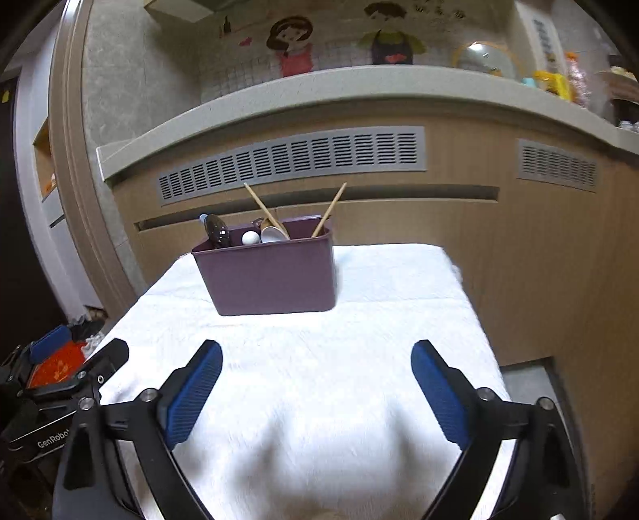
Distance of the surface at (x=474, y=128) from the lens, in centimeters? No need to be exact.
33 cm

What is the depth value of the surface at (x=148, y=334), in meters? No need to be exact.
0.32 m

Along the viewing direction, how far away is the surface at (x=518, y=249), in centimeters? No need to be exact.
41 cm

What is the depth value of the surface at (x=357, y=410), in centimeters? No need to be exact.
19 cm

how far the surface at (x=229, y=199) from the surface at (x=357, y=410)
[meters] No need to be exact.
0.45 m

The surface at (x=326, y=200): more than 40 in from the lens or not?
no

